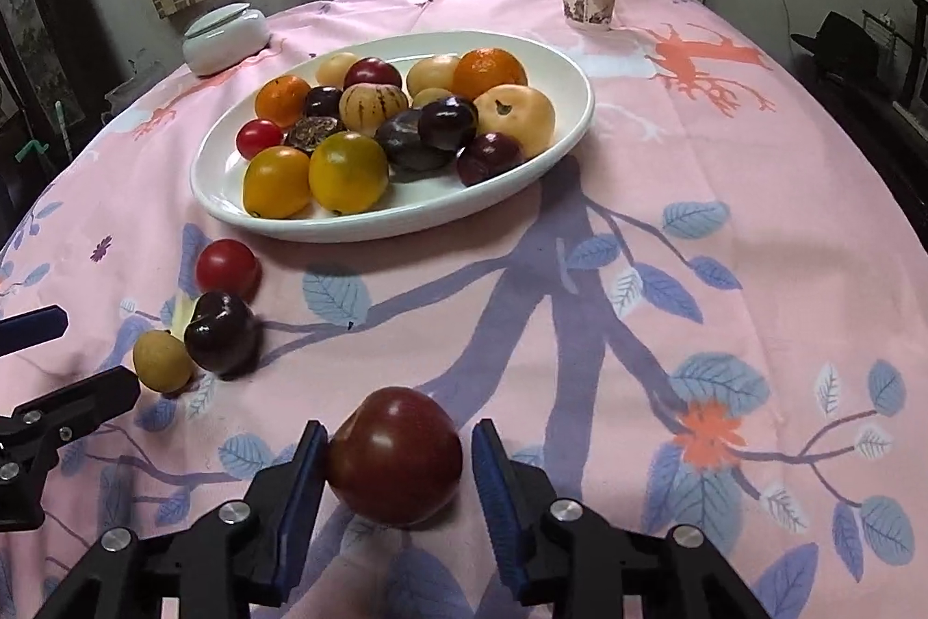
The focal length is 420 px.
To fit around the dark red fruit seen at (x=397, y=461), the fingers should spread 4 centimeters.
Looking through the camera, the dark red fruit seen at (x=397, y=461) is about 11 centimeters away.
